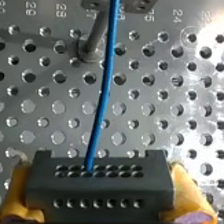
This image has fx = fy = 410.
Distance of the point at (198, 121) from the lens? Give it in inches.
11.2 in

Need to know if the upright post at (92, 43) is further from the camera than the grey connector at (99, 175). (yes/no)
Yes

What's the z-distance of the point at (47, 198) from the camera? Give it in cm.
11.5 cm

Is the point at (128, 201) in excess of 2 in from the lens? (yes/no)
Yes

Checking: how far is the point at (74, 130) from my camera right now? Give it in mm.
270 mm

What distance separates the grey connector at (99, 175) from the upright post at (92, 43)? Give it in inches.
5.7 in

